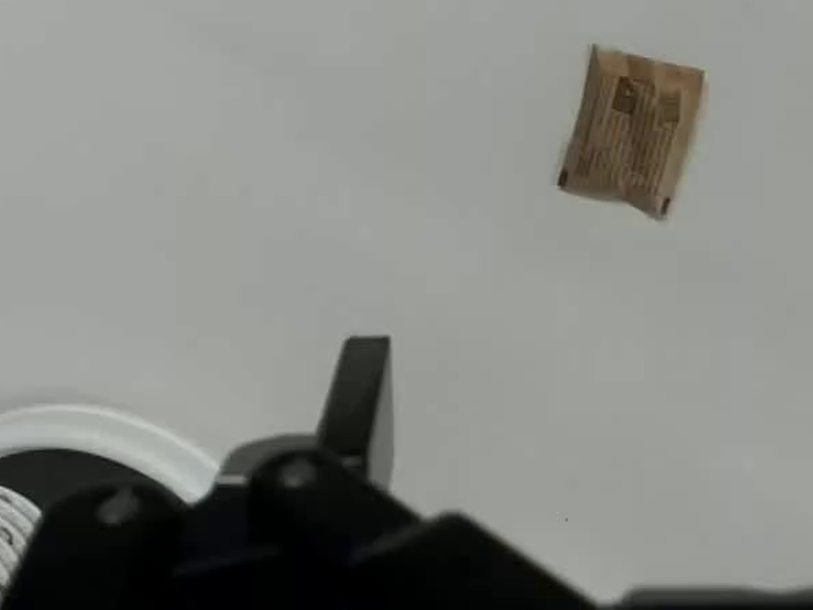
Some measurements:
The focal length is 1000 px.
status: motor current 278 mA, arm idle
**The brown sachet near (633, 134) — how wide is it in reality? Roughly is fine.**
5 cm

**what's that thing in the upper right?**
a small brown printed packet

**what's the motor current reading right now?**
the motor current is 278 mA.

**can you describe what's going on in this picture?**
a small brown packet with dark printing lies on a plain pale grey surface. black gripper parts fill the bottom of the view, and part of a round white-rimmed object with a dark inside and something white and ridged in it shows at the lower left.

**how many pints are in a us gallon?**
8 pints

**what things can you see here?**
there's a brown printed packet, black gripper parts, and part of a white-rimmed round object with something white and ridged in it, all over a pale grey surface.

